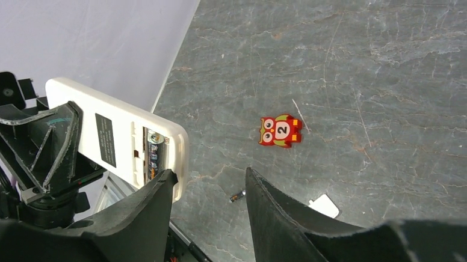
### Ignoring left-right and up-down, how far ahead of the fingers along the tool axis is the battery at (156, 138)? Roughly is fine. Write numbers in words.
nineteen millimetres

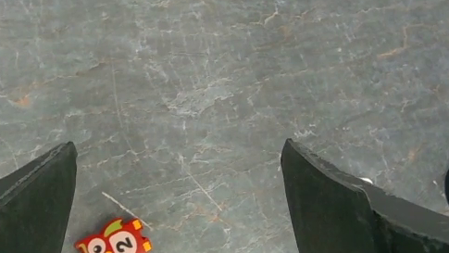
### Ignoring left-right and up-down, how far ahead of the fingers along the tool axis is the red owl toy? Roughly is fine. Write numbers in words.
sixty-four millimetres

